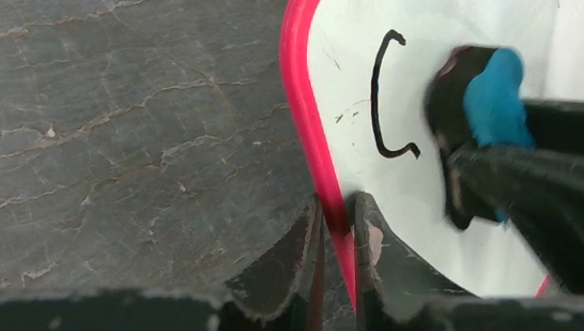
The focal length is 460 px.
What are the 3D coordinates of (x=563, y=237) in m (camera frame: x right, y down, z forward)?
(0.091, 0.024, 0.146)

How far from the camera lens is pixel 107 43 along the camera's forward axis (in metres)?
0.31

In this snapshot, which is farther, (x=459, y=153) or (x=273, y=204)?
(x=273, y=204)

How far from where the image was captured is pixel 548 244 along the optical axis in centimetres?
15.3

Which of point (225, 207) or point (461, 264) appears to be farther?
point (225, 207)

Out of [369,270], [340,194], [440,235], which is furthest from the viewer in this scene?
[440,235]

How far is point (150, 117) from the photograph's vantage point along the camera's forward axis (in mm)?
306

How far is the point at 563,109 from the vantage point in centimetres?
15.2

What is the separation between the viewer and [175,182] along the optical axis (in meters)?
0.30

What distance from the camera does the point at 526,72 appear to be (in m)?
0.21

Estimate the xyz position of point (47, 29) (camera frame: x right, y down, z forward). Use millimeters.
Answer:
(-150, -84, 299)

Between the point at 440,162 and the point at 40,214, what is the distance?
0.22m

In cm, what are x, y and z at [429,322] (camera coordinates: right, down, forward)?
(1.0, 1.1, 3.3)

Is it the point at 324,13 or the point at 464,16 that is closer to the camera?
the point at 324,13

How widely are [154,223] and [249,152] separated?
77mm

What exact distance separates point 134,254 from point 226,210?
59mm

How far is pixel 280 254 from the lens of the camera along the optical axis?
9.7 centimetres

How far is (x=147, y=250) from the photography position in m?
0.28

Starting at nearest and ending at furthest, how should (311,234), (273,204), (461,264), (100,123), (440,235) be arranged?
(311,234)
(440,235)
(461,264)
(100,123)
(273,204)

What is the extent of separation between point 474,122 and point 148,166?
210mm

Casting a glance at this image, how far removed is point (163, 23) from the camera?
0.33 m

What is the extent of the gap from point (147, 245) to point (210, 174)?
58 millimetres

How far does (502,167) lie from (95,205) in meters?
0.23
